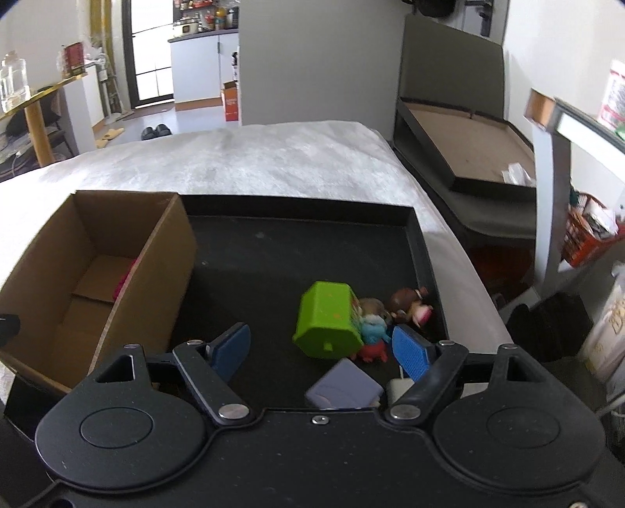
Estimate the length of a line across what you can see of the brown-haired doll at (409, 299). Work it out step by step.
Real size ≈ 2.8 cm
Edges: (409, 288), (409, 321)
Size in the image = 321 − 288 = 33 px
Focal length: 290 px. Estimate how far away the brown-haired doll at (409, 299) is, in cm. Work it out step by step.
Distance from the camera = focal length × real size / size in the image = 290 × 2.8 / 33 = 24.6 cm
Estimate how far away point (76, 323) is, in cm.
20.2
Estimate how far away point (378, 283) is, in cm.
27.4
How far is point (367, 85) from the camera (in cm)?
128.6
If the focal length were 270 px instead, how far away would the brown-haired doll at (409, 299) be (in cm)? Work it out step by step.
Distance from the camera = focal length × real size / size in the image = 270 × 2.8 / 33 = 22.9 cm
